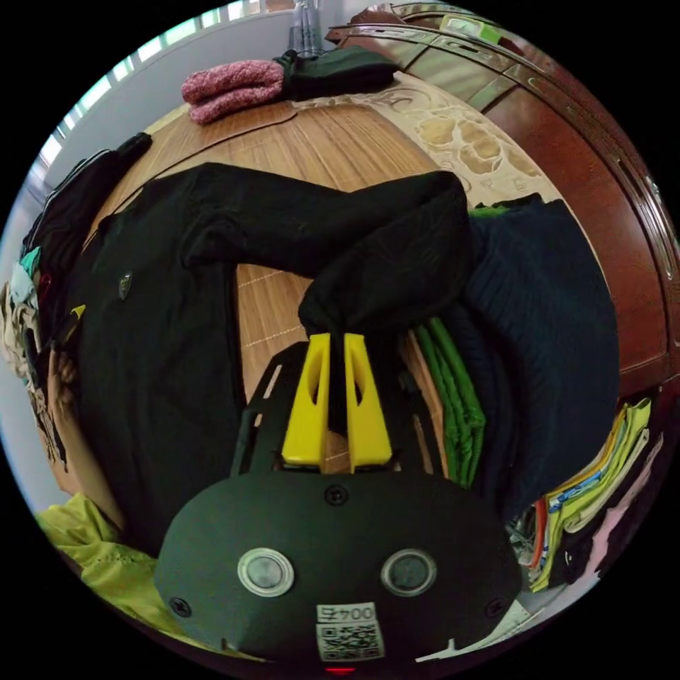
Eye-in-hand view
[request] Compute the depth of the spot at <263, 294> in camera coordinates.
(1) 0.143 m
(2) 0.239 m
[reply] (2)
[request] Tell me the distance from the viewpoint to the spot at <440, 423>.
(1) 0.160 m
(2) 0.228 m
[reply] (2)
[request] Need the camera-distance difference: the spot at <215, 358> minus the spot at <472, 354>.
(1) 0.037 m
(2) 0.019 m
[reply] (1)
